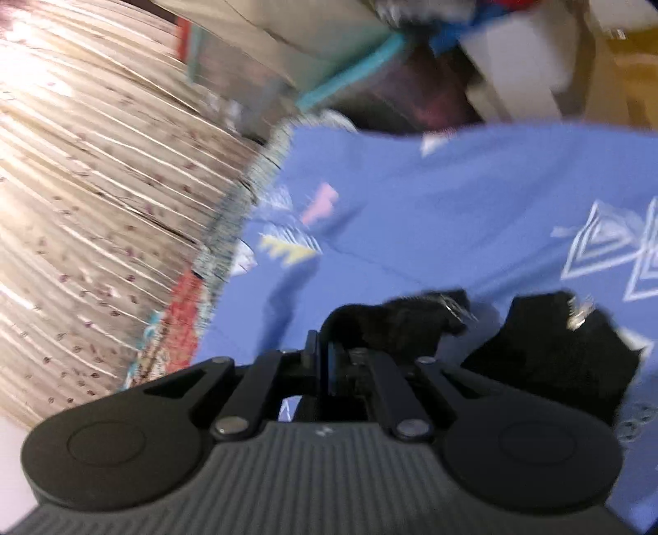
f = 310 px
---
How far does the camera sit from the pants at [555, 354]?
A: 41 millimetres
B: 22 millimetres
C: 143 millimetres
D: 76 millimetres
C: 143 millimetres
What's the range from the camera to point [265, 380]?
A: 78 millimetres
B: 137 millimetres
A: 78 millimetres
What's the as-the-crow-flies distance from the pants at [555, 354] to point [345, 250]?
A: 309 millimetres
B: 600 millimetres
A: 309 millimetres
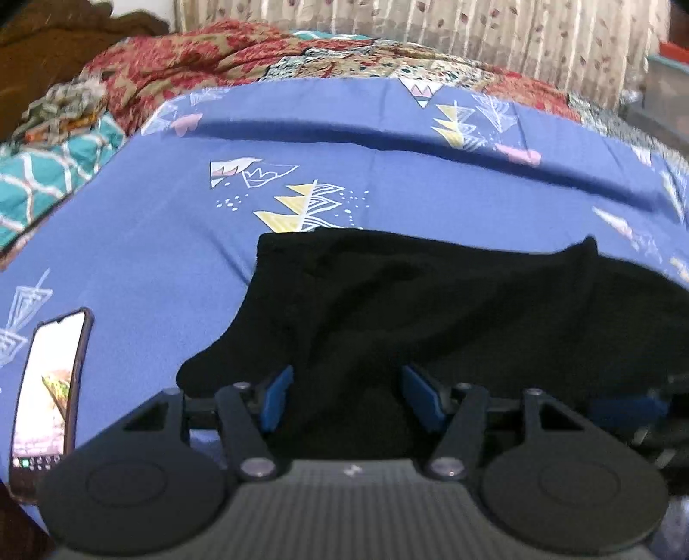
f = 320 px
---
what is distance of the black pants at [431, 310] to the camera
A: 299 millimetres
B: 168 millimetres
B: 168 millimetres
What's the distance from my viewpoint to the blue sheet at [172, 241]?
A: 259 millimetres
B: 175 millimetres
A: 259 millimetres
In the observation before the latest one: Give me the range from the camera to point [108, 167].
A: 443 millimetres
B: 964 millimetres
B: 964 millimetres
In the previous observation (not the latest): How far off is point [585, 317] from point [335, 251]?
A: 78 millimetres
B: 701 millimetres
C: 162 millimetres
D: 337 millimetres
D: 337 millimetres
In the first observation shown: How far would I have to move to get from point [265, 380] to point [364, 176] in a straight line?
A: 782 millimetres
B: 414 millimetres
B: 414 millimetres
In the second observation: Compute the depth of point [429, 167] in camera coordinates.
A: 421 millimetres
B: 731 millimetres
A: 421 millimetres
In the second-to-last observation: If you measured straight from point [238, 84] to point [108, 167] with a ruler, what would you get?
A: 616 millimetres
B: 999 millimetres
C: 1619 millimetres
A: 616 millimetres
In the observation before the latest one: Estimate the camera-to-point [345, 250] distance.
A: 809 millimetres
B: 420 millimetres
B: 420 millimetres
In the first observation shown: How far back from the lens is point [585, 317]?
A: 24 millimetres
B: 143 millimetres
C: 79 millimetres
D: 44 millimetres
B: 143 millimetres
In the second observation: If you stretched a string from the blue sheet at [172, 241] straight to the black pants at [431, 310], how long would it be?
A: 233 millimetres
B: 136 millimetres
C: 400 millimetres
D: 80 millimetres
A: 233 millimetres
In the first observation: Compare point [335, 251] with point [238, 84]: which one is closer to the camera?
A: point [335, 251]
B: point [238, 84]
A: point [335, 251]
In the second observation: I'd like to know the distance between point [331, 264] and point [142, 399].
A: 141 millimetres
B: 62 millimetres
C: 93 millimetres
A: 141 millimetres
